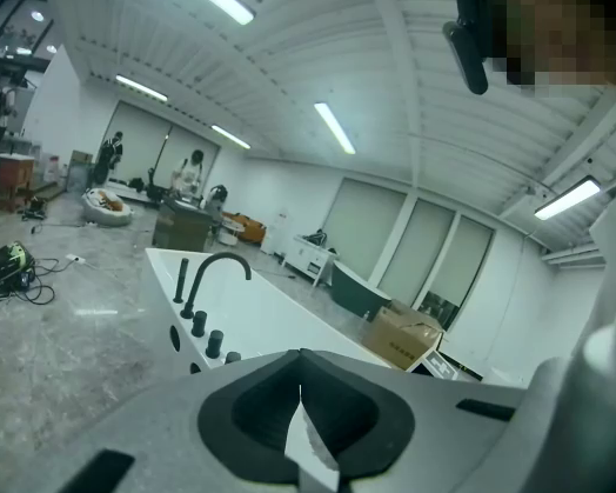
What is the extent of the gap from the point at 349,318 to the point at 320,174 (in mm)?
3396

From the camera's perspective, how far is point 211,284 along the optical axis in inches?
47.48

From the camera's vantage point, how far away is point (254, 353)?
1012 millimetres

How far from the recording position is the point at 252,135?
13.284 ft

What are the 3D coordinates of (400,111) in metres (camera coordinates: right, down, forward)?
(1.195, -1.745, 1.903)

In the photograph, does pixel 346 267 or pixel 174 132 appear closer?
pixel 346 267

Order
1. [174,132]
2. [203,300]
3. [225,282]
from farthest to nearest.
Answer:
[174,132] > [225,282] > [203,300]

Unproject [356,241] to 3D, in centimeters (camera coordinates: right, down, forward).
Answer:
(105.1, -10.8, 380.3)

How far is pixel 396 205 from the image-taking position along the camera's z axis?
351.1 centimetres

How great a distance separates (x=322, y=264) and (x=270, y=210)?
2377 millimetres

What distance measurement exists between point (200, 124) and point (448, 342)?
8210 millimetres

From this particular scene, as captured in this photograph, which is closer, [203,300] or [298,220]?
[203,300]

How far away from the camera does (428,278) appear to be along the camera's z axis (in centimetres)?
297.2

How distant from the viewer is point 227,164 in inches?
220.53

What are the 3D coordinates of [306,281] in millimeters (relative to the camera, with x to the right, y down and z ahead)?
(-31, 717, 3557)

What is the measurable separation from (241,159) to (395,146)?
204.89 inches

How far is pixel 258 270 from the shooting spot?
306.0cm

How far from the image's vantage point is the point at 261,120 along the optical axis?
344.3 cm

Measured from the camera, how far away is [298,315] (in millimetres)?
1043

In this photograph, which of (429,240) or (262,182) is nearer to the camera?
(429,240)

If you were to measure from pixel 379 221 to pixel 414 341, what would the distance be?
8.230 ft

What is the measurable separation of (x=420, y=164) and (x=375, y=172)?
998mm

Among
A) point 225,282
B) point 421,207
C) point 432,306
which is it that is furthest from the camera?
point 421,207
